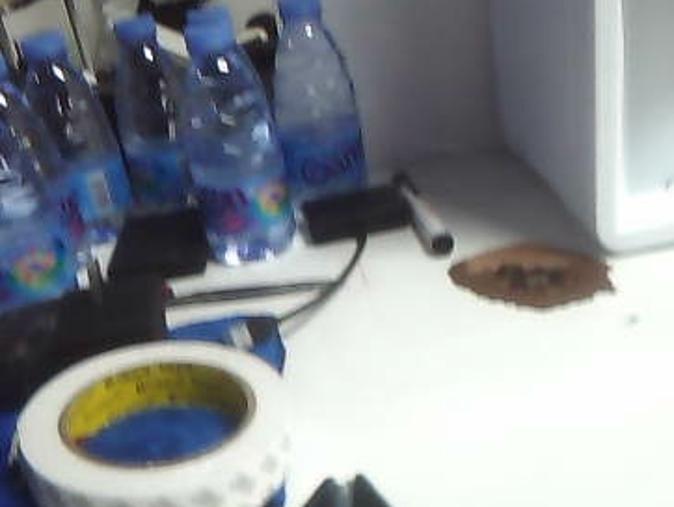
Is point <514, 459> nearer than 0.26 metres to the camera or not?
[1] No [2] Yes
1
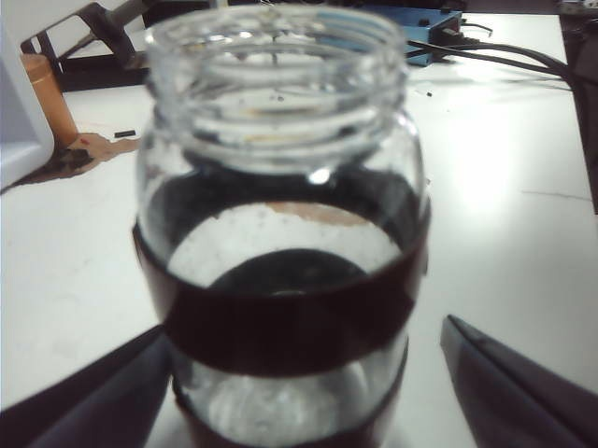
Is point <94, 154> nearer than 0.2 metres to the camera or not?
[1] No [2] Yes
1
